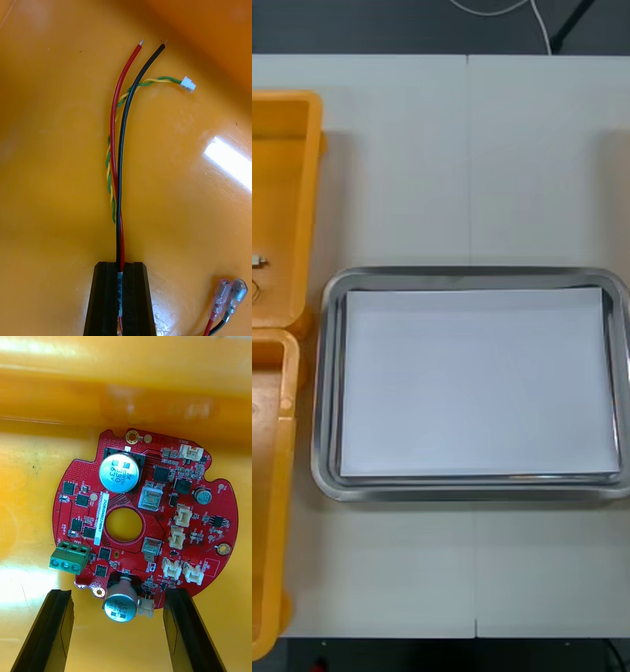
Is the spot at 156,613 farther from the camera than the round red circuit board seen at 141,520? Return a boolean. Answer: true
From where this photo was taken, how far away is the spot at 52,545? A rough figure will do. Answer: 11 cm
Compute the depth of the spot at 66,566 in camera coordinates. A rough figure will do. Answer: 10 cm
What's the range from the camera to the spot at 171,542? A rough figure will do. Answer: 9 cm
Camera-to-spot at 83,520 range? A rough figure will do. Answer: 10 cm
